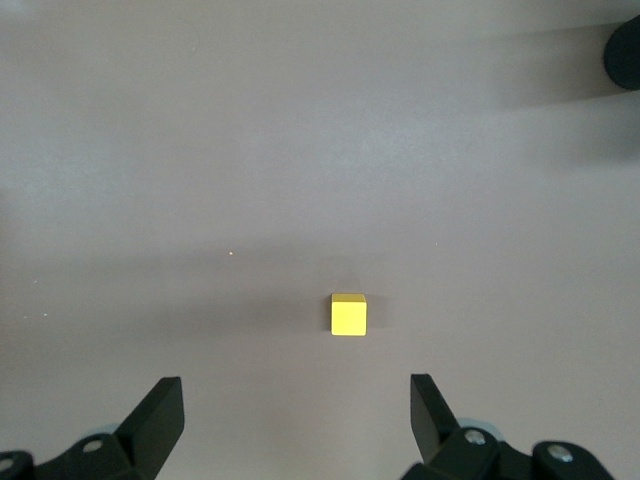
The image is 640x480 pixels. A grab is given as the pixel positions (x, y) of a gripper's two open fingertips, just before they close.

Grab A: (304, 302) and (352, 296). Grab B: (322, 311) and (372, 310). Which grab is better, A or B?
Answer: B

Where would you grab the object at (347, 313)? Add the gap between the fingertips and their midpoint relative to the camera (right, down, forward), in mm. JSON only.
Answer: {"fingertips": [[325, 311], [370, 311]], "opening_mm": 66, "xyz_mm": [37, 103, 571]}

